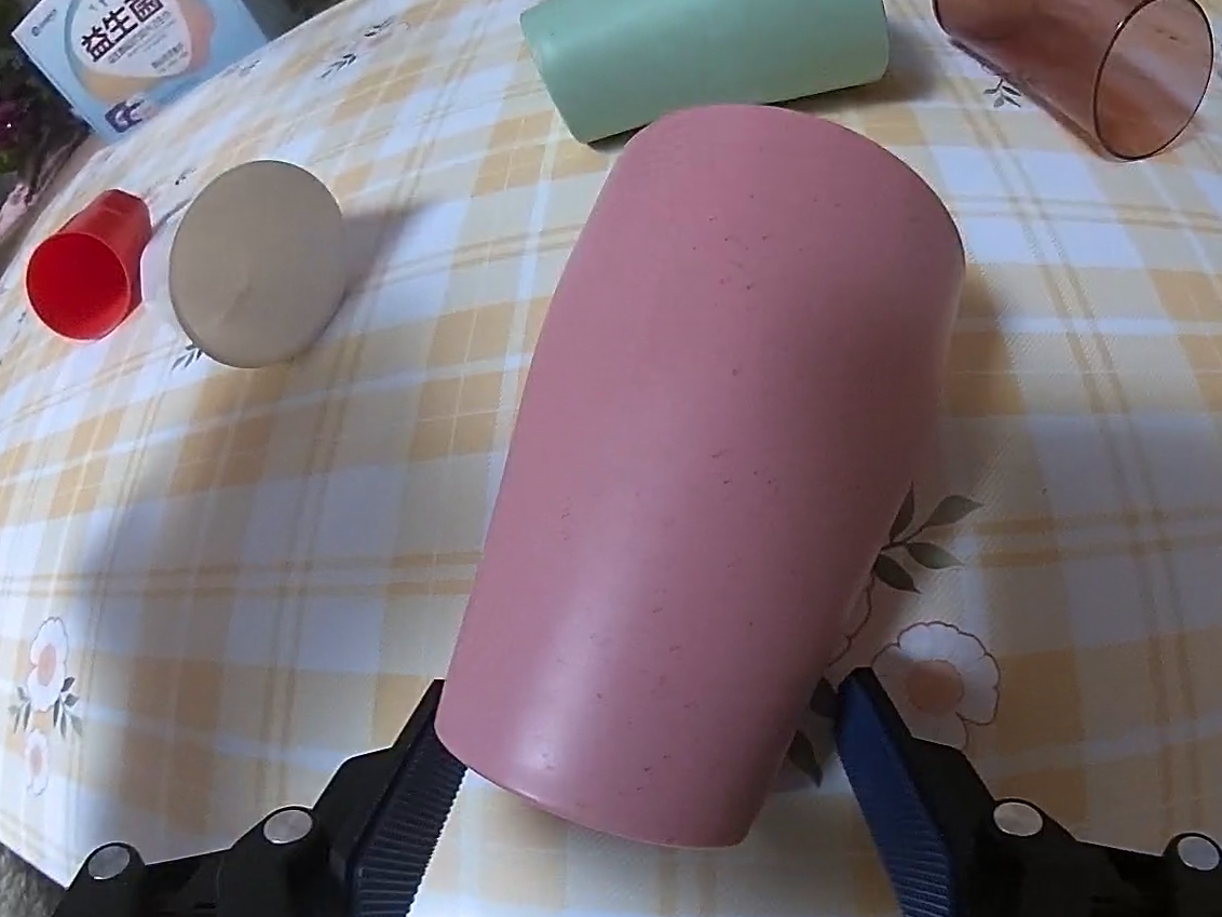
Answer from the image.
the pink cup width estimate: 5.8 cm.
3D distance between the pink cup at (714,481) and the checked tablecloth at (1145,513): 11.2 cm.
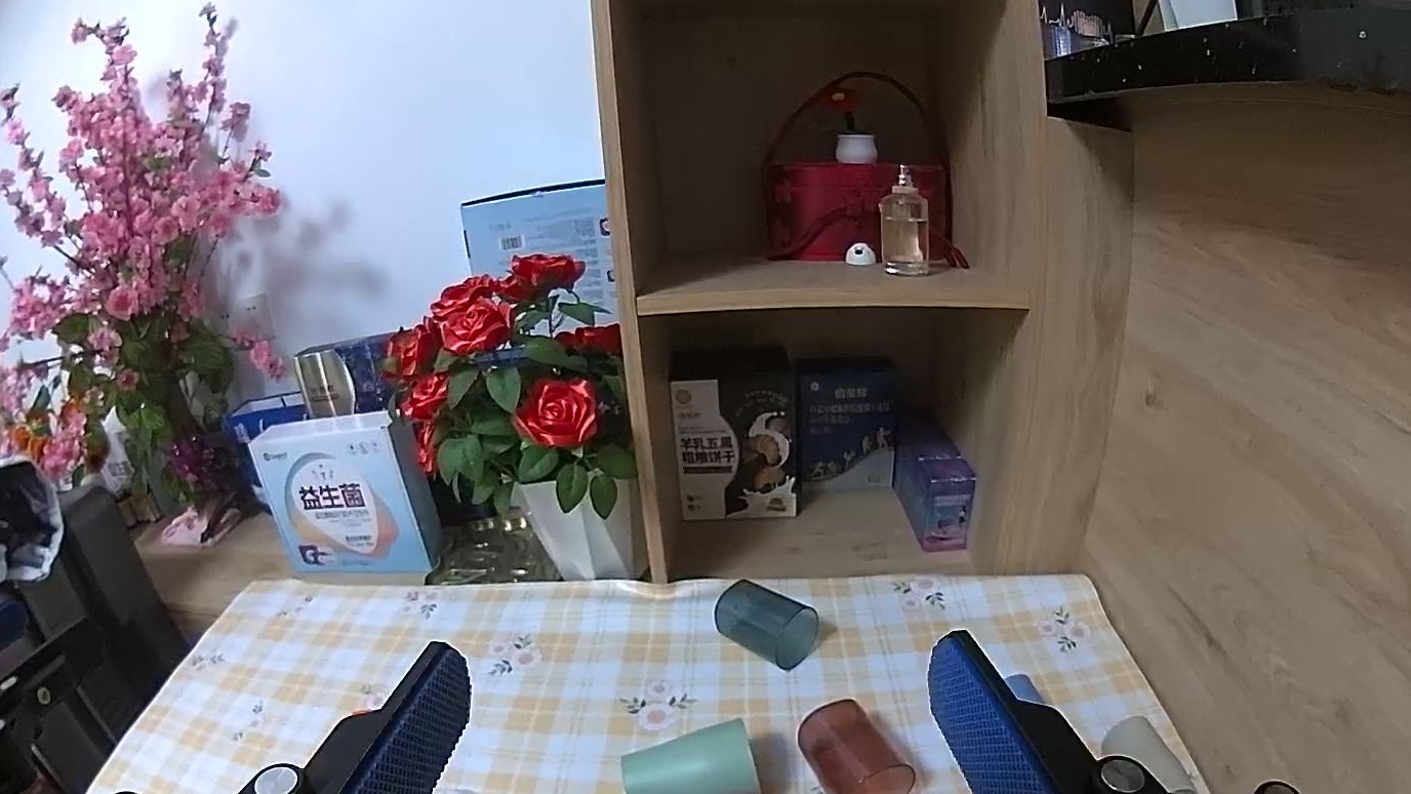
the dark teal cup at (768,623) width estimate: 6.8 cm.
3D distance between the mint green cup at (689,766) and the dark teal cup at (768,623): 19.2 cm.
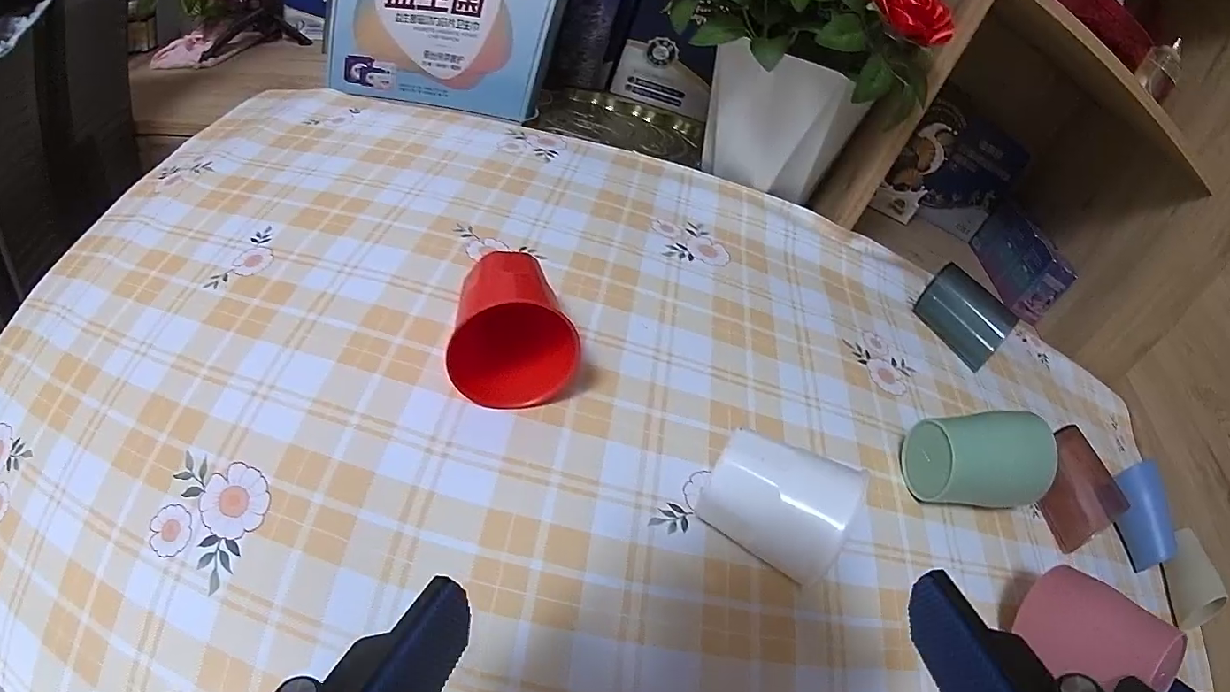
the white cup width estimate: 6.7 cm.
3D distance between the rose pot at (779,117) and the white cup at (783,506): 38.6 cm.
